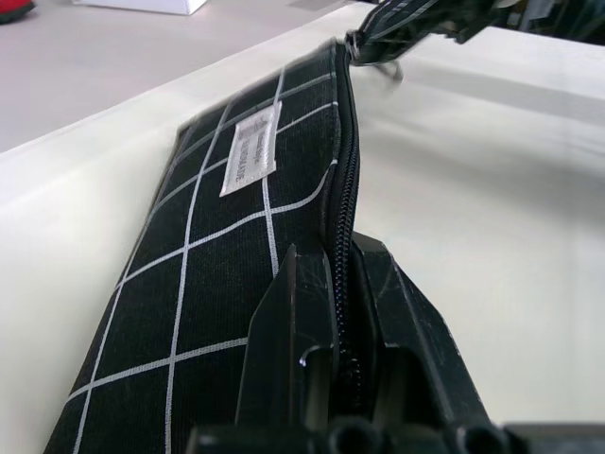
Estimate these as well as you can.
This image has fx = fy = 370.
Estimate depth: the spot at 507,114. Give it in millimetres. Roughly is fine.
The distance between the lens and the spot at 507,114 is 353 millimeters.
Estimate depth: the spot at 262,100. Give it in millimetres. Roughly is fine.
The spot at 262,100 appears at a camera distance of 194 millimeters.
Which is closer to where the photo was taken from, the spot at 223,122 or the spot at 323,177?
The spot at 223,122 and the spot at 323,177 differ in depth, and the closer of them is the spot at 323,177.
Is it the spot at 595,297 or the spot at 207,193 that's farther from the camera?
Of the spot at 595,297 and the spot at 207,193, the more distant from the viewpoint is the spot at 595,297.
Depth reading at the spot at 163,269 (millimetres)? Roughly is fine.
From the look of it, the spot at 163,269 is 149 millimeters from the camera.
